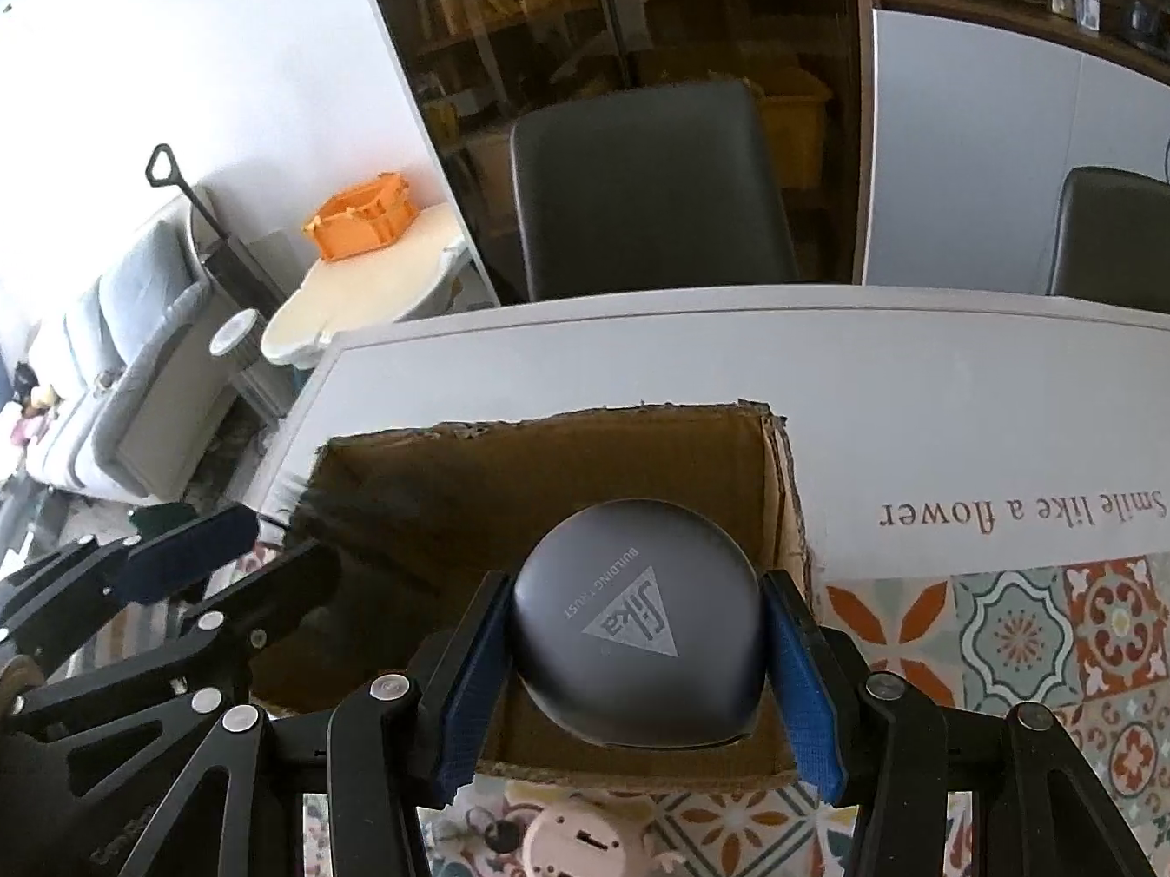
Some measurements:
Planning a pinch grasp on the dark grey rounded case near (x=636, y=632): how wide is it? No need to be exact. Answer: 5 centimetres
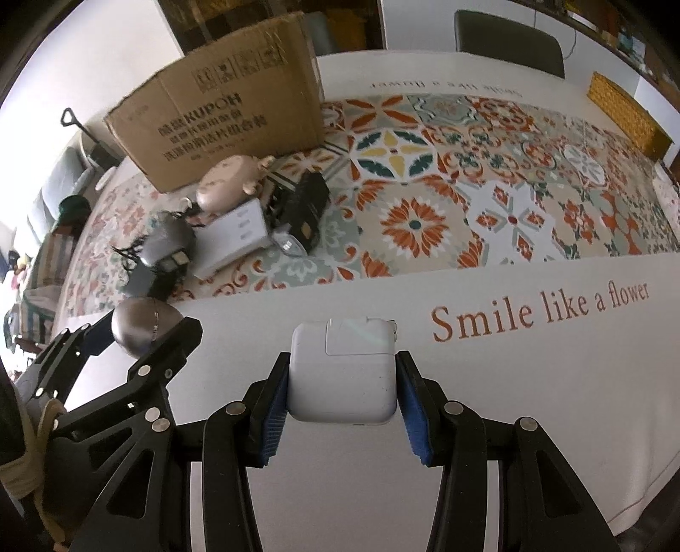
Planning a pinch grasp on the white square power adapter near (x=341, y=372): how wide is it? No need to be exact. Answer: 4 centimetres
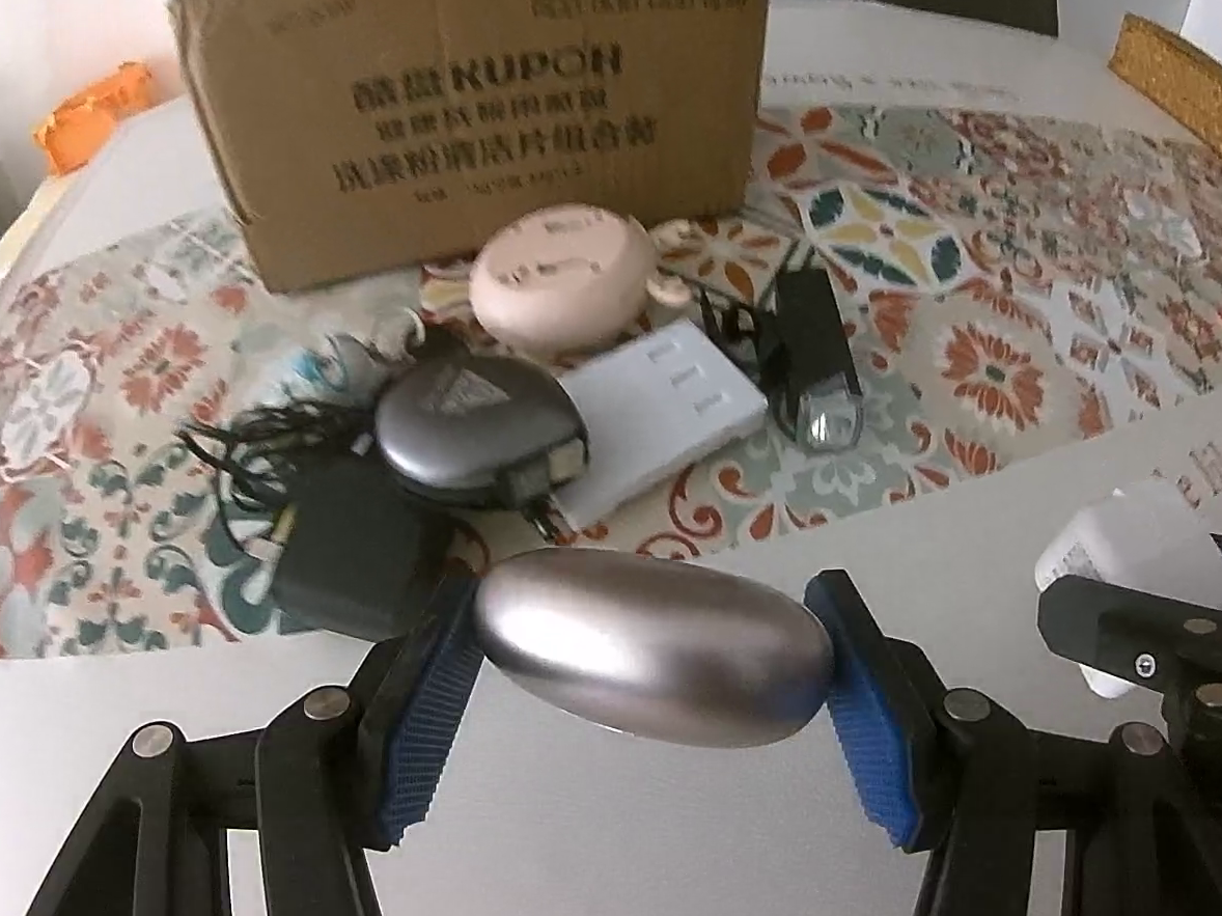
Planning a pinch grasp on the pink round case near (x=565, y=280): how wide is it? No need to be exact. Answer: 7 centimetres
